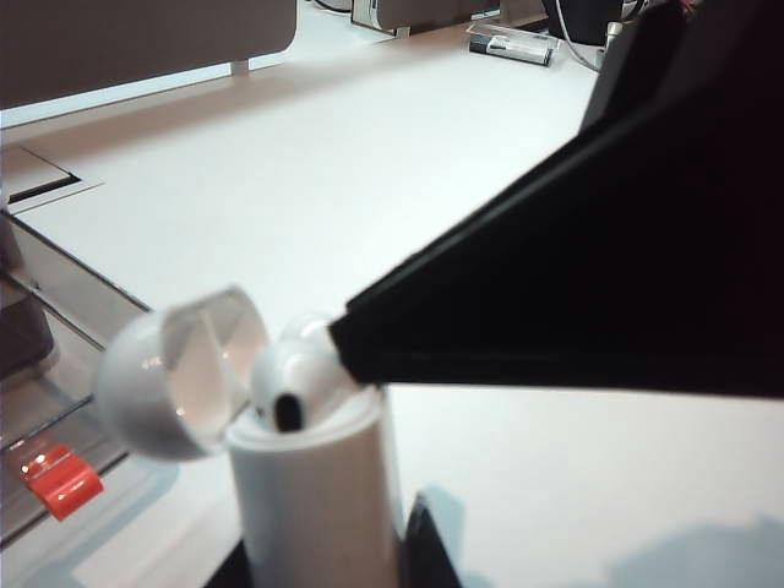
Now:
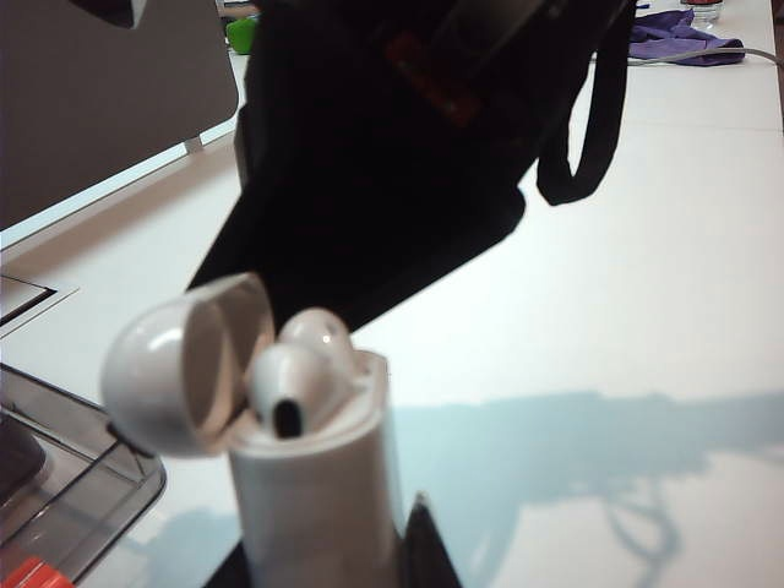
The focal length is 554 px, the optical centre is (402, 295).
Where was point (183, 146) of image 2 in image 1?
[228, 66]
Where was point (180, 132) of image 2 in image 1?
[231, 51]
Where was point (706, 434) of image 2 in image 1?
[712, 474]
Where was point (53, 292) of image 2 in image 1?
[77, 179]
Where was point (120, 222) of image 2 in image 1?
[154, 126]
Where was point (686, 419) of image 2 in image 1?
[695, 456]
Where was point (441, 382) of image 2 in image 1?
hidden
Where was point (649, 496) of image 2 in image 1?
[651, 521]
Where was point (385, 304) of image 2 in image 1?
moved
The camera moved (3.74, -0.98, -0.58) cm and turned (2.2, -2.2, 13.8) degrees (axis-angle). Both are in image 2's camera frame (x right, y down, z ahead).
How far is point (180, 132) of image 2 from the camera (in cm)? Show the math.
Same point in image 1: (231, 51)
Lens distortion: small
With the camera's turn undone = (231, 51) rotated by (-2.2, 2.2, -13.8) degrees = (207, 122)
Shift in x = 207 - 180 = 27 px
Pixels from centre = 207 - 402 = -195 px
Depth = (focal length * move right - pixels from centre * move ahead) / shift = (554 * 3.74 - (-195) * (-0.58)) / 27 = (2071.96 - 113.1) / 27 = 1958.86 / 27 = 72.6 cm
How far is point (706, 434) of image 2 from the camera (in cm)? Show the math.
Same point in image 1: (712, 474)
Lens distortion: small
With the camera's turn undone = (712, 474) rotated by (-2.2, 2.2, -13.8) degrees = (782, 417)
Shift in x = 782 - 706 = 76 px
Pixels from centre = 782 - 402 = 380 px
Depth = (focal length * move right - pixels from centre * move ahead) / shift = (554 * 3.74 - 380 * (-0.58)) / 76 = (2071.96 - (-220.4)) / 76 = 2292.36 / 76 = 30.2 cm
